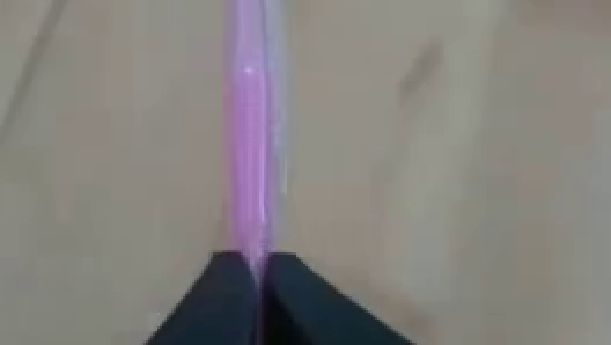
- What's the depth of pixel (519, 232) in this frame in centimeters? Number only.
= 16.4
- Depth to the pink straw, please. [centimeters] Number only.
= 16.0
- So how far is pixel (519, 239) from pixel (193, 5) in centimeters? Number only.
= 8.4
